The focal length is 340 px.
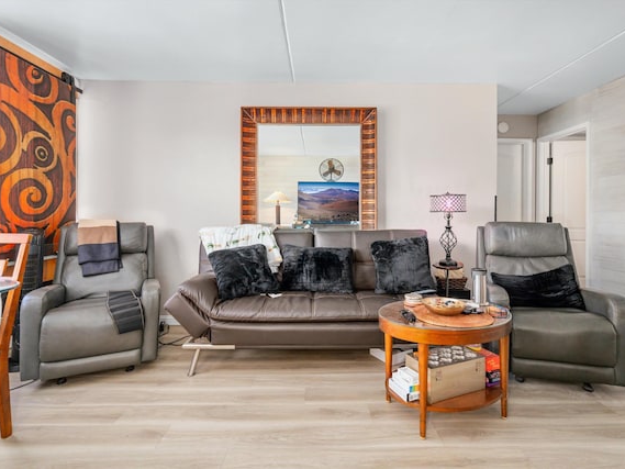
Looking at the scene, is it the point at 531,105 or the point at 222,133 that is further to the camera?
the point at 531,105

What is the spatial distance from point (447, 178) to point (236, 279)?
2264mm

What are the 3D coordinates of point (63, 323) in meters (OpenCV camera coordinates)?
(-1.55, 0.55, 2.15)

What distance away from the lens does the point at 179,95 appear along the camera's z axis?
3.33 m

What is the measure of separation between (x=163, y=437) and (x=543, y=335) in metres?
2.17

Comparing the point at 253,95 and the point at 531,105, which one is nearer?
the point at 253,95

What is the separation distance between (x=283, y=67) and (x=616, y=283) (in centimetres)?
375

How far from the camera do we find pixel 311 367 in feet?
7.85

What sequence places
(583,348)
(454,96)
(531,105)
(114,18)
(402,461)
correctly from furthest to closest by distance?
(531,105) → (454,96) → (114,18) → (583,348) → (402,461)

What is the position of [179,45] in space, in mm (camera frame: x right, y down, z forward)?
(-1021, -1457, 2645)

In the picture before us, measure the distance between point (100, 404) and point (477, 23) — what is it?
11.0ft

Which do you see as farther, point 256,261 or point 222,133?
point 222,133

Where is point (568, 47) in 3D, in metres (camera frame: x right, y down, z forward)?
(1.99, -1.45, 2.58)

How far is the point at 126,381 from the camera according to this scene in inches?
87.7

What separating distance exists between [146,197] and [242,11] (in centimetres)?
194

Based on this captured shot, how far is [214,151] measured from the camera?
11.0 ft

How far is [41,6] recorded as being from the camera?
7.25ft

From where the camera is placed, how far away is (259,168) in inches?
131

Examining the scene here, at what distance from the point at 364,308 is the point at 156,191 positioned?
91.3 inches

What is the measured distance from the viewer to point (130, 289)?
2720mm

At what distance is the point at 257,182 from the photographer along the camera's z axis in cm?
333

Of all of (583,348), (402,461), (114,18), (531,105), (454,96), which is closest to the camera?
(402,461)

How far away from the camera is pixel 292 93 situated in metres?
3.32
